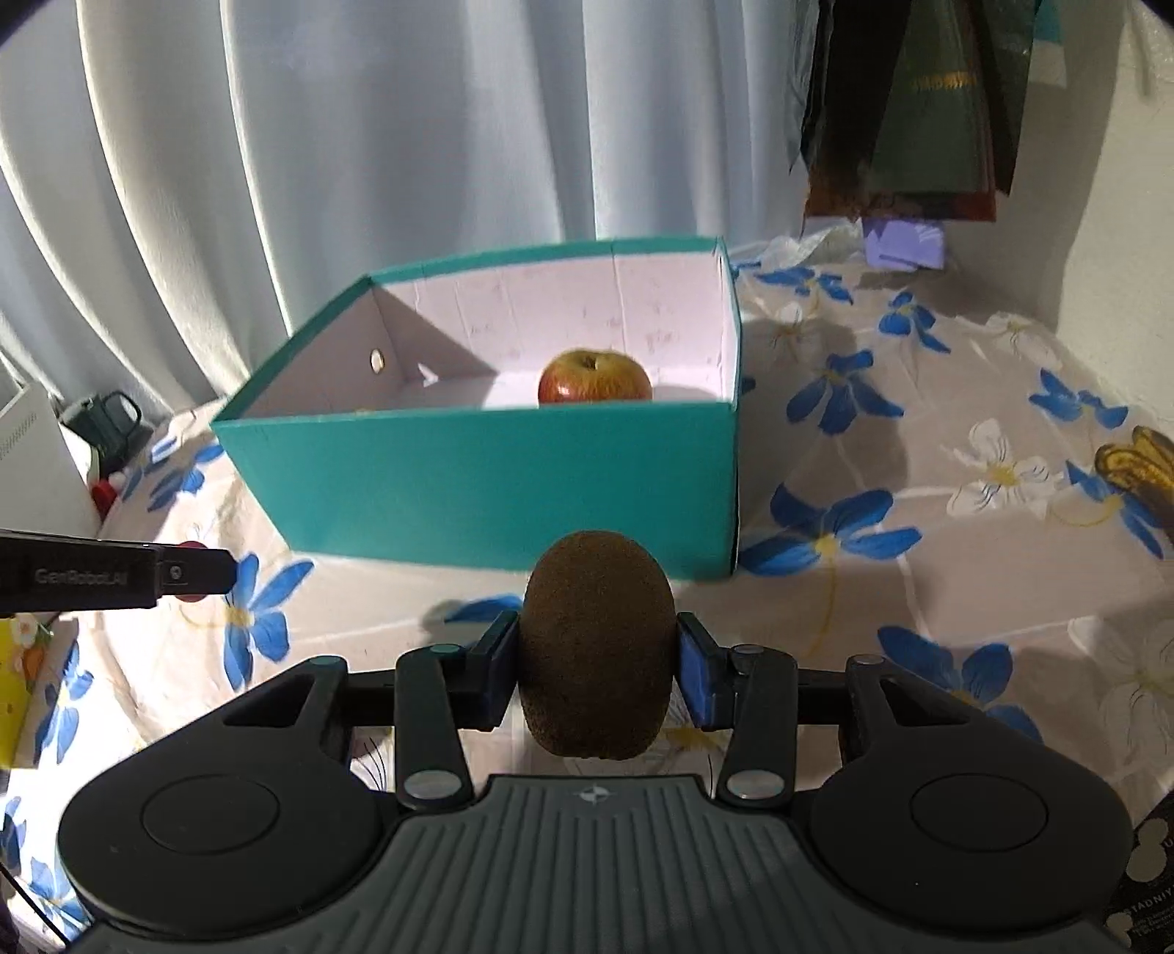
How wide do my fingers need to spread to hold the brown kiwi at (596, 647)? No need to be exact.
Roughly 3 cm.
Give the true size of the brown kiwi at (596, 647) along its longest axis. No need to be exact.
Roughly 5 cm.
Where along the depth axis is the box at (397, 432), counting from the camera? No need to be exact.
Roughly 24 cm.
Work out how far the brown kiwi at (596, 647) is from the camera's viewpoint. No need to be exact.
Roughly 11 cm.
